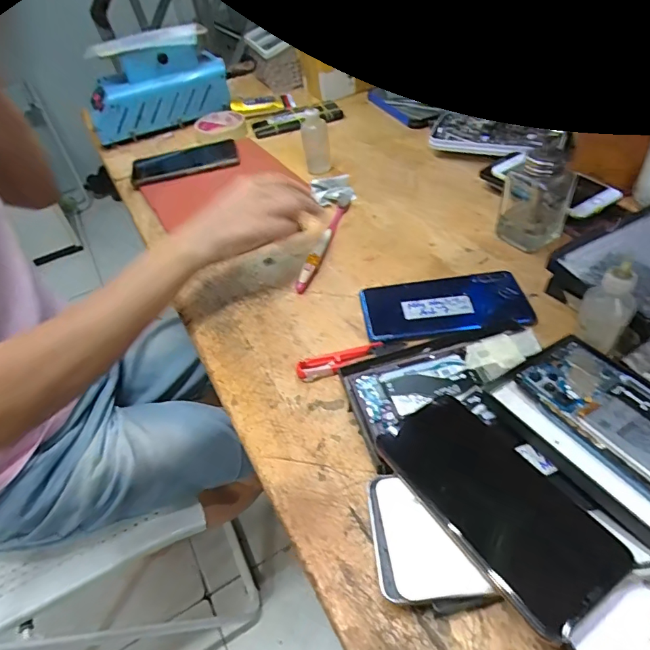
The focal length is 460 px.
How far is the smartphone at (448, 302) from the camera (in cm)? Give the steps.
Edge pixels: (362, 316), (526, 296)
Real span across the view ~ 16.0 cm
Span in the image = sqrt((526 - 362)**2 + (316 - 296)**2) = 165 px
Depth = focal length * real span / span in the image = 460 * 16.0 / 165 = 44.6 cm
